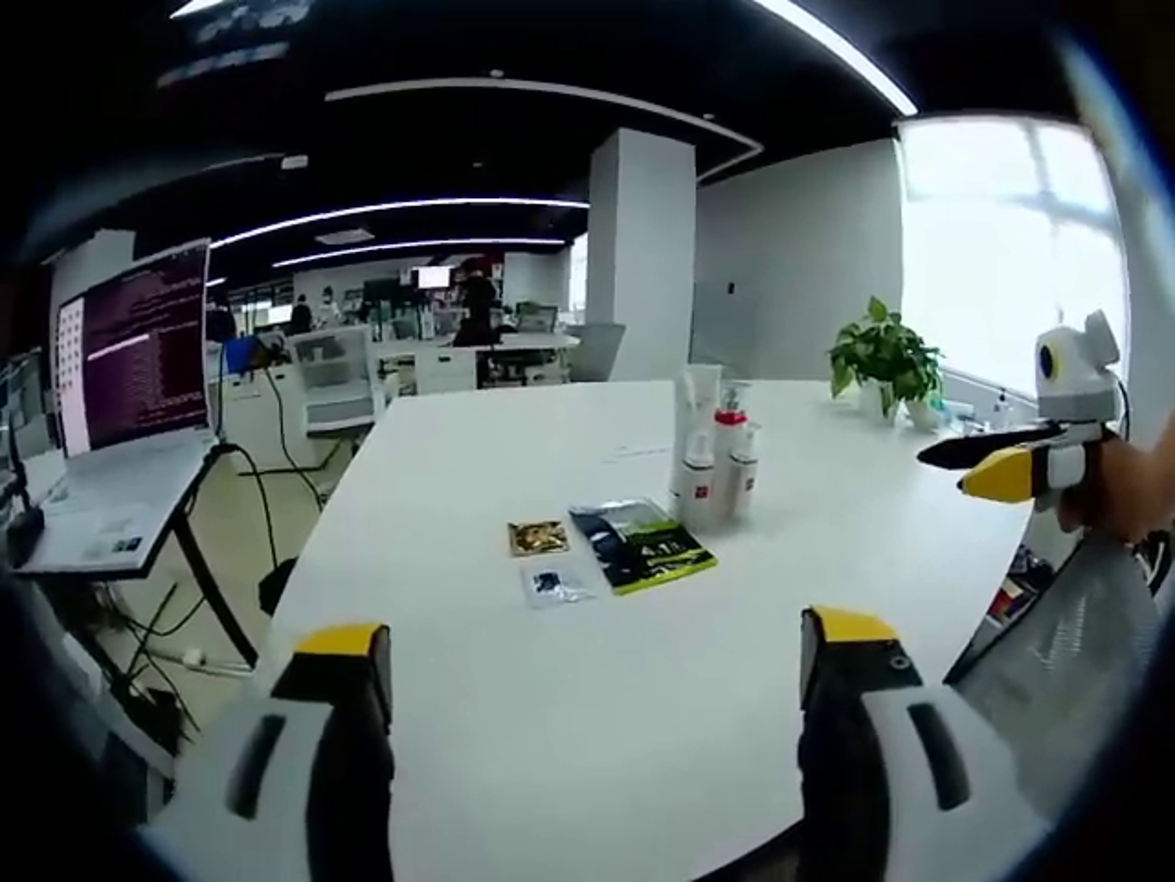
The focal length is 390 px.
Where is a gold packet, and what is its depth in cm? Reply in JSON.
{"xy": [537, 539], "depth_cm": 41.2}
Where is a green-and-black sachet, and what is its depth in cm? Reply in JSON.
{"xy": [643, 544], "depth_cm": 40.1}
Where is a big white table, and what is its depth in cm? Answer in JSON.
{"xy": [549, 642], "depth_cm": 27.5}
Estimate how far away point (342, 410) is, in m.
1.62
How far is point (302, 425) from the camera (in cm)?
155.8
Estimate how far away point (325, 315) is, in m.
4.09
